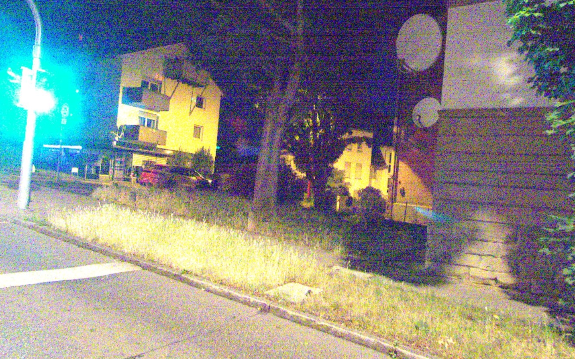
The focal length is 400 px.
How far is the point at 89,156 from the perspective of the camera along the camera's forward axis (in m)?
31.5

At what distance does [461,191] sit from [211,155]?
27.8 m

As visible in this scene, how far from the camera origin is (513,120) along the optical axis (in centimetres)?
667

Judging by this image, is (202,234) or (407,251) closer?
(202,234)

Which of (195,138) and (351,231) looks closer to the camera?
(351,231)

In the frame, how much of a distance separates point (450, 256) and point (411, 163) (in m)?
14.9

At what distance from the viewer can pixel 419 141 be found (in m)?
20.9

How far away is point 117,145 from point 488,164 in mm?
28114

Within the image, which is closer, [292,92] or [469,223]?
[469,223]

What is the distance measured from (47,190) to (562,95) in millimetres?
14587

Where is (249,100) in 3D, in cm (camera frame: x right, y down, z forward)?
(-220, -434, 2269)

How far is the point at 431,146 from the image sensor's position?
19910mm

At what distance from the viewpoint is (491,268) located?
6.66 m

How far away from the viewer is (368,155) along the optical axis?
4243 cm

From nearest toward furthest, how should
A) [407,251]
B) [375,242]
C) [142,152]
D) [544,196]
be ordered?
[544,196], [407,251], [375,242], [142,152]

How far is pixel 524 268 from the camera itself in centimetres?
639

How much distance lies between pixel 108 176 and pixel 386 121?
32523mm

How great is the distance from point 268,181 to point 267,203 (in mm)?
625

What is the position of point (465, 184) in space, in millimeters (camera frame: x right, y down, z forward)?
(3183, 89, 7042)

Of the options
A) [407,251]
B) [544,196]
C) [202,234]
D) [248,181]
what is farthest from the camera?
[248,181]

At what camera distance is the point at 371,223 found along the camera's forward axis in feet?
45.8

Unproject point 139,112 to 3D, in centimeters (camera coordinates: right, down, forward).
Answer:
(-1151, -503, 3097)

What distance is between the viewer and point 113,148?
28.9 m
